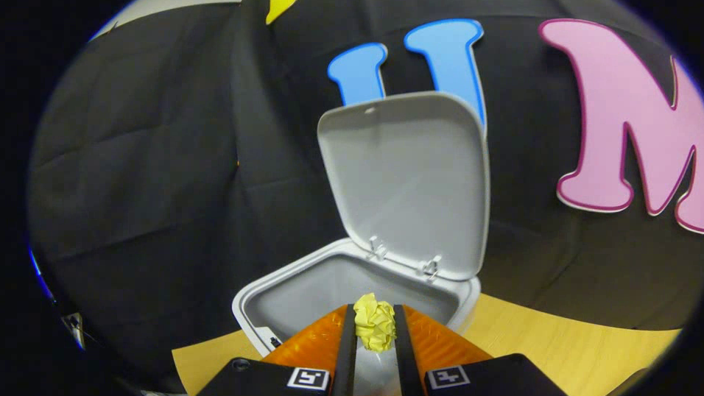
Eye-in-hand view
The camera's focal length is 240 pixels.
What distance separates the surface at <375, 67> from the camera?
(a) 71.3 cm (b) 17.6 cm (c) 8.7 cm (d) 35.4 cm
(d)

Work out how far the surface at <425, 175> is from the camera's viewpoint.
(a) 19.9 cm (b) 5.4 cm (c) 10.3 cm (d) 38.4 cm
(a)

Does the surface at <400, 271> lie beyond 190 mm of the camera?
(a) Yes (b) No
(a)

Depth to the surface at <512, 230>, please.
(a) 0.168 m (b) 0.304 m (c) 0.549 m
(b)

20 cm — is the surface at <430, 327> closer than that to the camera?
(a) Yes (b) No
(a)

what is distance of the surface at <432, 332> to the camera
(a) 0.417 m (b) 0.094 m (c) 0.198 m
(b)

